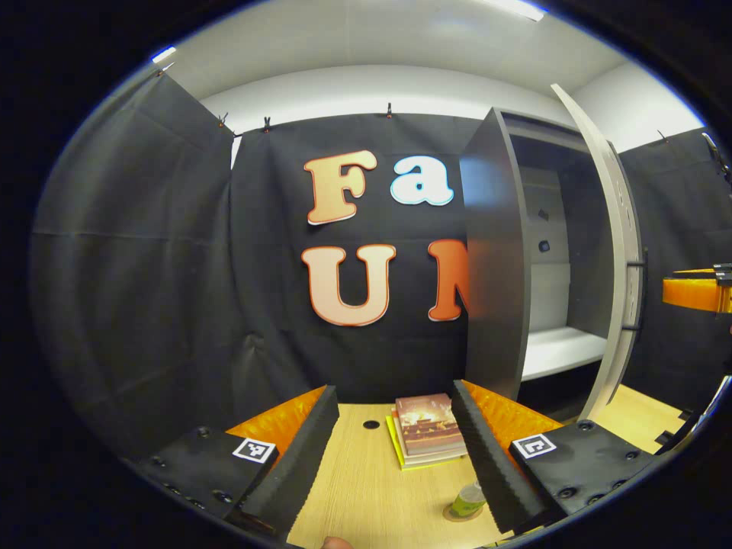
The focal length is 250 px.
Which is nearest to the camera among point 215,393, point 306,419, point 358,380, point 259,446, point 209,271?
point 259,446

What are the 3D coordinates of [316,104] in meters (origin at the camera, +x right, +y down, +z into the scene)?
(-0.294, -1.014, 0.968)

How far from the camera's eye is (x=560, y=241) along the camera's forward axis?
0.62 metres

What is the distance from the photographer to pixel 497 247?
481mm

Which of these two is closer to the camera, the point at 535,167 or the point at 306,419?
the point at 306,419

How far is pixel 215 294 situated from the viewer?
2.373 feet

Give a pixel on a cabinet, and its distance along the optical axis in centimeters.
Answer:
(494,268), 50.4 centimeters

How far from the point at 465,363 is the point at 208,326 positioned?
3.056 feet

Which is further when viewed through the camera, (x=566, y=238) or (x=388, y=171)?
(x=388, y=171)

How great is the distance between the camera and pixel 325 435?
0.340ft

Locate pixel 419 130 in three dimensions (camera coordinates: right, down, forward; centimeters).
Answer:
(21.0, -69.8, 85.3)

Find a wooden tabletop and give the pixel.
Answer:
[361, 496]

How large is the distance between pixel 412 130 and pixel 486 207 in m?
0.62

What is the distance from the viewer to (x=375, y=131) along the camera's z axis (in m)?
0.88

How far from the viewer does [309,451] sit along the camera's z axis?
78mm

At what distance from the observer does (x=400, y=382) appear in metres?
0.86

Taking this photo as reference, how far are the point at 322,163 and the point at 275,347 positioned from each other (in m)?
0.85

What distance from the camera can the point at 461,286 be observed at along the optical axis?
81.7 cm

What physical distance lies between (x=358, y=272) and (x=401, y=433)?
0.61m

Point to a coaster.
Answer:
(476, 513)
